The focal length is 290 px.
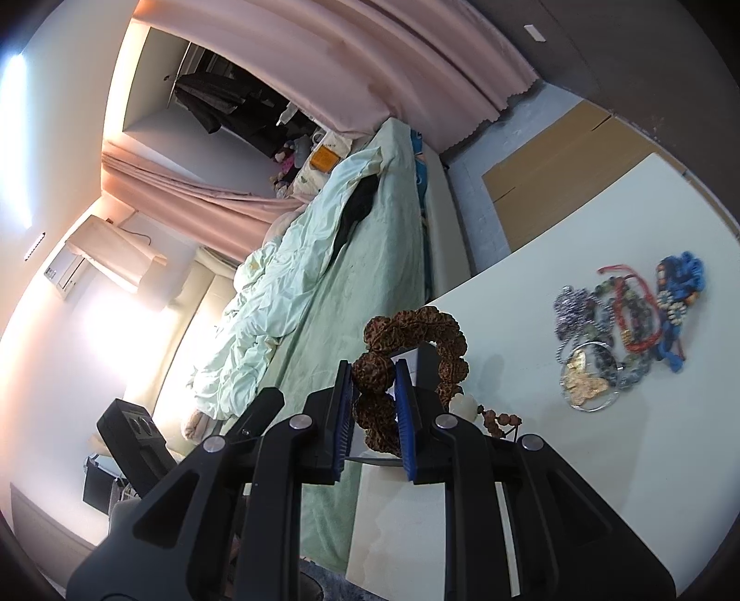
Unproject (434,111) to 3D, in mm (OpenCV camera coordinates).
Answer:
(349, -1008, 1281)

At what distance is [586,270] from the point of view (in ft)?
0.66

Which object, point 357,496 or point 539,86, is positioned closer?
point 357,496

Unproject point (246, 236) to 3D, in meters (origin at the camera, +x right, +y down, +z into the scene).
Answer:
(-1.040, -0.506, 2.196)

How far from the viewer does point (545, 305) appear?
0.23m

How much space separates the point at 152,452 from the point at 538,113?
1674 mm

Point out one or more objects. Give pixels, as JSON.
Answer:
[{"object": "brown rough-bead bracelet", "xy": [416, 327]}]

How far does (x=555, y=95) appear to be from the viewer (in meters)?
0.93

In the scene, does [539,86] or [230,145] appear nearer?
[539,86]

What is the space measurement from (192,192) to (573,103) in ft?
8.25

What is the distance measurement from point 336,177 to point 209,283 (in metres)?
2.01

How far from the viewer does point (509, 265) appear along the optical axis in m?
0.29

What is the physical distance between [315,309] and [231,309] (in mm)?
1002

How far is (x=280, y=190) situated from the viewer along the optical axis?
205.7 centimetres

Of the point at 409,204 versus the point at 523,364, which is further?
the point at 409,204

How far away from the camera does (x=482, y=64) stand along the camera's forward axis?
1.01 m

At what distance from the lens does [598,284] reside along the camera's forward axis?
18.4 cm

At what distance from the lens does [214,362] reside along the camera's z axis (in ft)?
4.06
